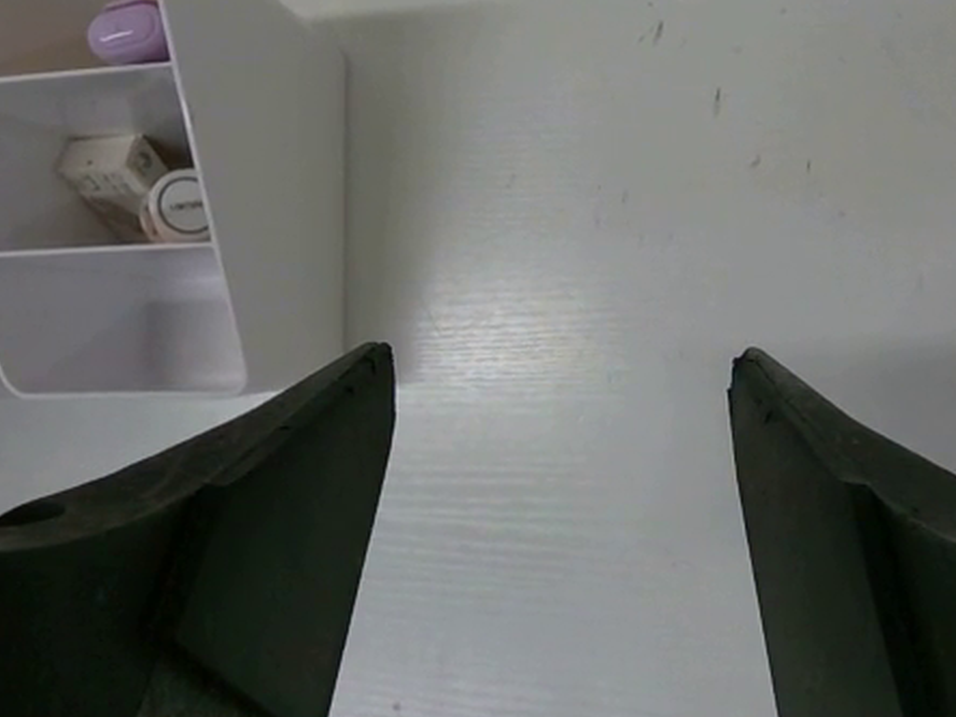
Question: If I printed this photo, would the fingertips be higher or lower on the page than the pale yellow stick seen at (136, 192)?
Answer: In the photo, the fingertips appear lower than the pale yellow stick seen at (136, 192).

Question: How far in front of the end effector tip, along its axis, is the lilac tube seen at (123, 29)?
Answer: About 11.9 centimeters along the axis.

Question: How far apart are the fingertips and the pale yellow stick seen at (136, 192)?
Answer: The fingertips are 23.8 centimeters from the pale yellow stick seen at (136, 192).

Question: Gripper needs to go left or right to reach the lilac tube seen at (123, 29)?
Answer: Should be left.

